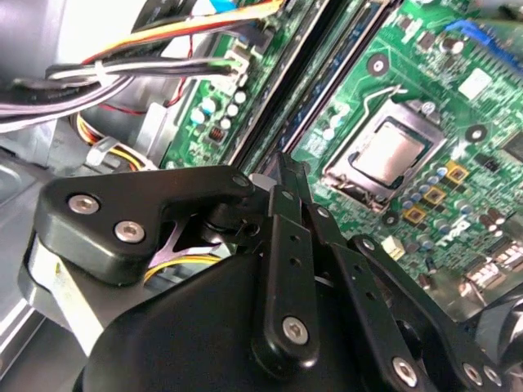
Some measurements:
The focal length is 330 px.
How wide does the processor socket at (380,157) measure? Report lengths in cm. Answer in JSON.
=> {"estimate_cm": 6.5}
